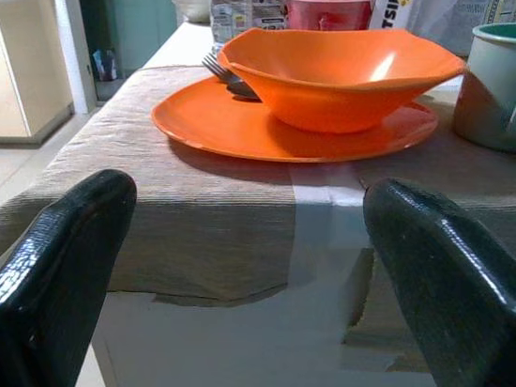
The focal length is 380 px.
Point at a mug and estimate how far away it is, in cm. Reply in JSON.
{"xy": [485, 107], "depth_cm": 28.0}
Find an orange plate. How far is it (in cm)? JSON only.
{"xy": [202, 116], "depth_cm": 32.8}
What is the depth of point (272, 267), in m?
0.26
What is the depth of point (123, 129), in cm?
32.6
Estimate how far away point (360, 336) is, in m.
0.30
